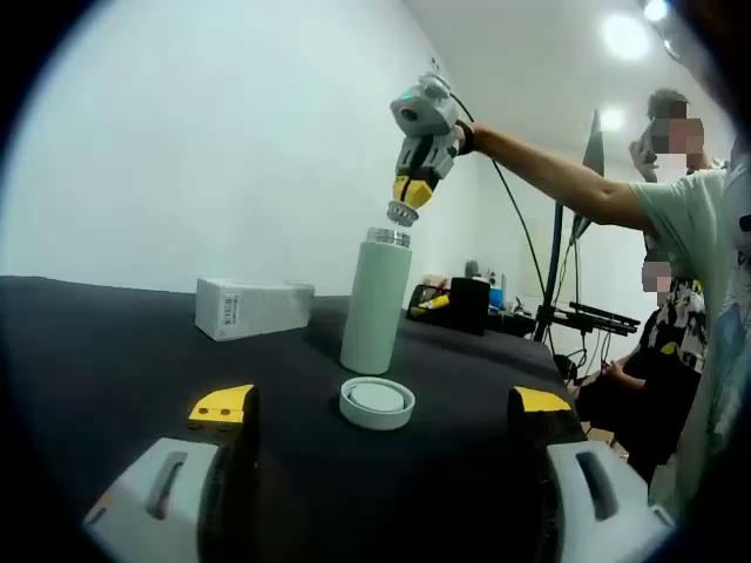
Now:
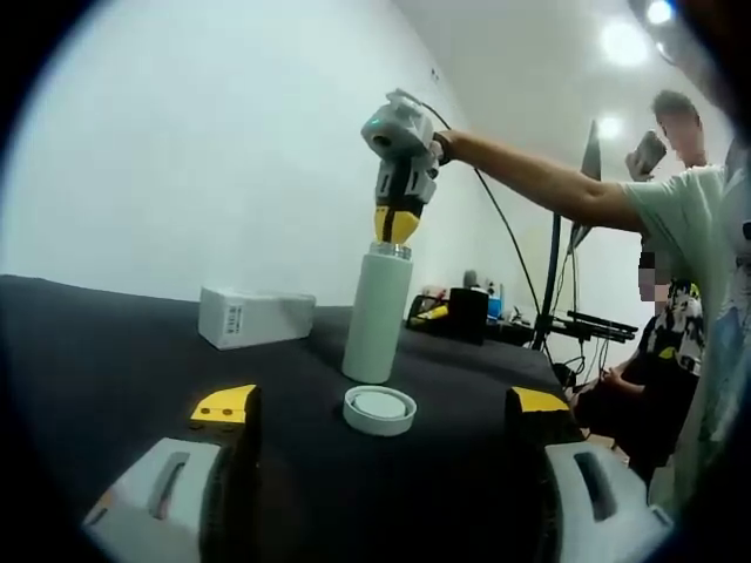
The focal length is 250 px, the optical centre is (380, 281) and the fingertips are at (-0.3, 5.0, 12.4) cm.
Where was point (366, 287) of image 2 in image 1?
[364, 276]
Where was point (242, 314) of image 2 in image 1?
[238, 305]
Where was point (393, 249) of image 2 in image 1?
[392, 236]
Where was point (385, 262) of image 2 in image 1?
[384, 249]
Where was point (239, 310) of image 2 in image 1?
[235, 300]
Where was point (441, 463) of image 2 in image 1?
[440, 460]
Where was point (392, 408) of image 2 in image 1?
[390, 401]
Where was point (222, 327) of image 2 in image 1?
[218, 318]
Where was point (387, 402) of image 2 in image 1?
[385, 394]
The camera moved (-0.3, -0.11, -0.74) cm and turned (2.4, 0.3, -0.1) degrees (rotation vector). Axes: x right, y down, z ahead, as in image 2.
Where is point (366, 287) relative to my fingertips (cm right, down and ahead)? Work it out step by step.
Same point in image 1: (364, 276)
Lens distortion: small
Without the rotation = (364, 276) rotated by (-2.4, -0.3, 0.1) degrees = (363, 286)
Shift in x = 363 − 366 = -3 px, too small to triangulate
Estimated depth ≈ 27.8 cm
Right of the camera = (x − centre x) × depth / focal length = (366 − 380) × 27.8 / 250 = -1.6 cm
Down from the camera = (y − centre y) × depth / focal length = (287 − 281) × 27.8 / 250 = 0.7 cm
From the fingertips = (right, down, depth) − fingertips = (-1.6, 0.7, 27.8) − (-0.3, 5.0, 12.4) = (-1.3, -4.3, 15.4) cm
Is that point where the fingertips would close? no
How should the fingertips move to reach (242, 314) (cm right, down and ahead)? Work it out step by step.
Same point in image 1: (238, 305)
Lens distortion: too large to triangulate
Estimated depth ≈ 27.8 cm
Right of the camera ≈ -17.4 cm
Down from the camera ≈ 4.2 cm
From the fingertips = (right, down, depth) − fingertips = (-17.4, 4.2, 27.8) − (-0.3, 5.0, 12.4) = (-17.1, -0.8, 15.4) cm
Is that point where the fingertips would close? no
